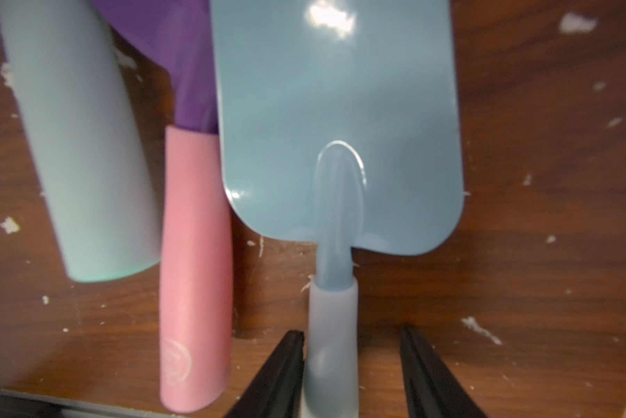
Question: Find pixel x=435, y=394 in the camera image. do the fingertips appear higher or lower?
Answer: higher

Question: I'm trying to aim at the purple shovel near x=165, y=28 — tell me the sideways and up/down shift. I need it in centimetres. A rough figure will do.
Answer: 6 left and 10 up

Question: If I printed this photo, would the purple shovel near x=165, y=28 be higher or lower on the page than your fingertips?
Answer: higher

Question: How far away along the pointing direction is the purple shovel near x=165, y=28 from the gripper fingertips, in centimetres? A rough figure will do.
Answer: 2

